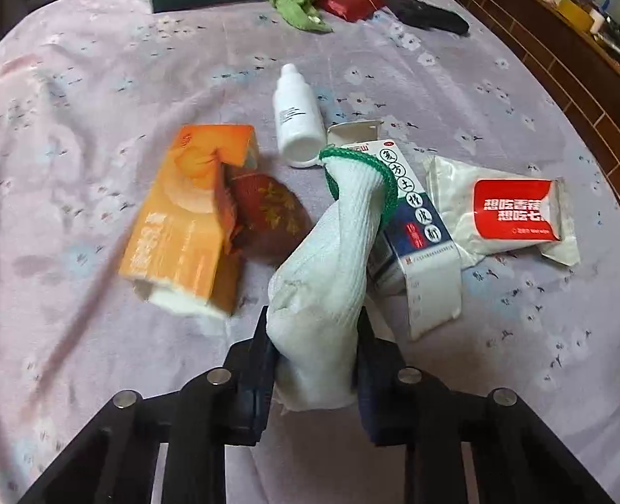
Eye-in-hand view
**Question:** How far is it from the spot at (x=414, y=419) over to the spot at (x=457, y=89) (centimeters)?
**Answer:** 29.1 cm.

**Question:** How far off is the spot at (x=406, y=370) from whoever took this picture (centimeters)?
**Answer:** 7.9 cm.

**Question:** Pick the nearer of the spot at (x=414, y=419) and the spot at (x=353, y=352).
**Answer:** The spot at (x=414, y=419).

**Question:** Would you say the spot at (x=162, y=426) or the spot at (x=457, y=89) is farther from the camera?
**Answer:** The spot at (x=457, y=89).

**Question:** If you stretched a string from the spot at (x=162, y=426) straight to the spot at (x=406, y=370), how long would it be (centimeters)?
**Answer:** 6.6 cm.

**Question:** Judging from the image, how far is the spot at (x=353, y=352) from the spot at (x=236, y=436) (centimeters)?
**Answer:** 4.4 cm.

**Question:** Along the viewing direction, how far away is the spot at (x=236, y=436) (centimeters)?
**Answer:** 6.7 cm.

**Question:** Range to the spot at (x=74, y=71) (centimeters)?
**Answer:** 21.0 cm.

